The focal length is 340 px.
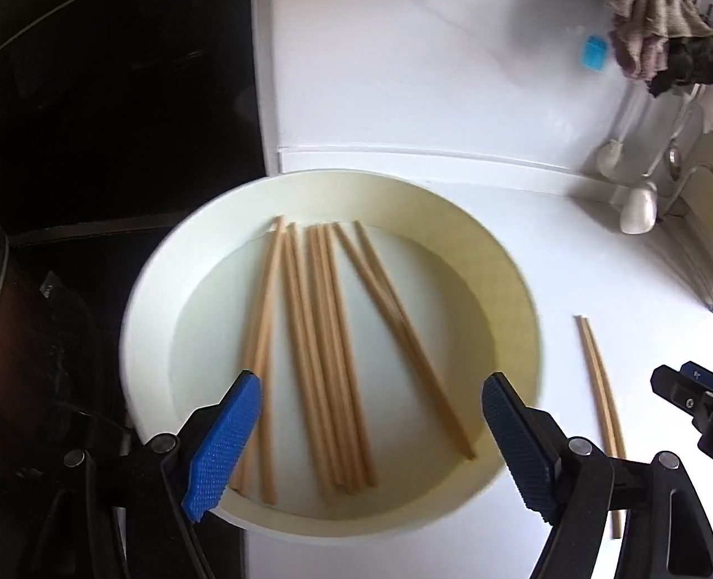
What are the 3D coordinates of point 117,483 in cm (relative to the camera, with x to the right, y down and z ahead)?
(-5.7, 4.6, 5.7)

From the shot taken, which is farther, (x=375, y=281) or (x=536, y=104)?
(x=536, y=104)

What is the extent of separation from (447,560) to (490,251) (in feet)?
0.783

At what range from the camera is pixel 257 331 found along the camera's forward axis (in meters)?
0.251

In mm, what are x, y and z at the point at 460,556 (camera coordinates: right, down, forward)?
(70, 188, 178)

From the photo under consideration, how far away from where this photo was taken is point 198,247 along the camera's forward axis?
26.7 centimetres

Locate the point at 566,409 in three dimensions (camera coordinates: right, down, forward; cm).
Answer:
(18.2, 10.7, 24.6)

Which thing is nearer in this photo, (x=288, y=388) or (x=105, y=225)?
(x=288, y=388)

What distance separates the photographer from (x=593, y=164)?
409 mm

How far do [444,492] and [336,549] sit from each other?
86 millimetres

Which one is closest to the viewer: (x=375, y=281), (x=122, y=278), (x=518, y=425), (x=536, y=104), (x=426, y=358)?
(x=518, y=425)

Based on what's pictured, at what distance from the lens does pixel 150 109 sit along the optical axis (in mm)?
253

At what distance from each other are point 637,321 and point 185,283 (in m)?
0.484

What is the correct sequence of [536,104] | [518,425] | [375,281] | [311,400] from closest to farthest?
[518,425] → [311,400] → [375,281] → [536,104]

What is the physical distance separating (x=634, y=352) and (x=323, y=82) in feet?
1.510

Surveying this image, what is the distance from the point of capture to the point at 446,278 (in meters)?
0.297

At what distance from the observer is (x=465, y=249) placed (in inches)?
11.18

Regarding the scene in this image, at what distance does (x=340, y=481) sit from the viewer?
0.620ft

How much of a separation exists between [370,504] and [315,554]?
0.192 feet

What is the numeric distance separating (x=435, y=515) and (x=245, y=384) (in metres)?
0.112

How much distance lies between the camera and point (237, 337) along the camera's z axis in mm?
251

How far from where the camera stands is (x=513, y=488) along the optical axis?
0.208 m

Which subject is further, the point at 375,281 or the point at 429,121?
the point at 429,121
